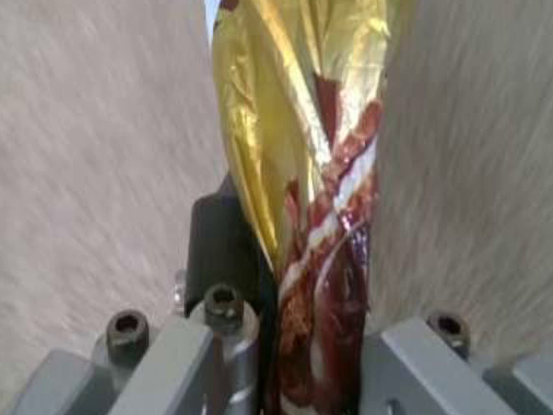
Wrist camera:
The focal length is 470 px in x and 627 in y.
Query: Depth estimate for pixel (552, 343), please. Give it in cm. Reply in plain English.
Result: Measured from the camera, pixel (552, 343) is 18.4 centimeters away.
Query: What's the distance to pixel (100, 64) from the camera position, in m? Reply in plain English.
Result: The estimated depth of pixel (100, 64) from the camera is 0.200 meters.
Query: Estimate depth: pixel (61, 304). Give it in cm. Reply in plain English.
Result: Relative to the camera, pixel (61, 304) sits at a depth of 20.5 centimeters.
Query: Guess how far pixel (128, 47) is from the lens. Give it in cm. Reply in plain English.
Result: Measured from the camera, pixel (128, 47) is 19.8 centimeters away.
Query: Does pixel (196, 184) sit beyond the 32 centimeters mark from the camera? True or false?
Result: false
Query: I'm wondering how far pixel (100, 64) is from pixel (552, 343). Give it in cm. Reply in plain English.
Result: The segment joining pixel (552, 343) and pixel (100, 64) has a length of 19.3 centimeters.
